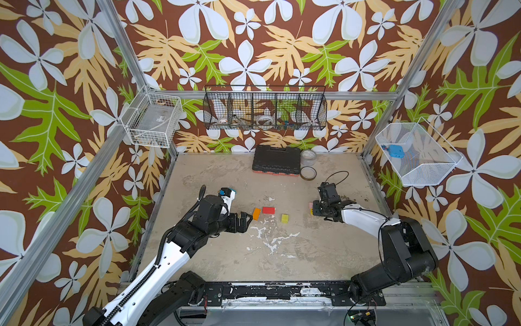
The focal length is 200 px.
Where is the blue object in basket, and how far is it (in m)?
(396, 150), 0.873 m
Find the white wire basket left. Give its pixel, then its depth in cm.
(152, 119), 87.8 cm
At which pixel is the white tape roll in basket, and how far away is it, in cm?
(262, 119), 100.2 cm
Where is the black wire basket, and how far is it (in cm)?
(237, 107), 99.1 cm
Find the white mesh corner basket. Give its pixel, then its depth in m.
(419, 157), 0.831 m
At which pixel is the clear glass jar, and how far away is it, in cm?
(307, 157), 120.2 cm
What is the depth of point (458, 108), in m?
0.666
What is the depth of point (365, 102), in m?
0.999
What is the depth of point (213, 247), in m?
0.883
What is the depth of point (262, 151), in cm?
117.7
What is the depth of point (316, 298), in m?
0.755
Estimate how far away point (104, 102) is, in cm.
69.6
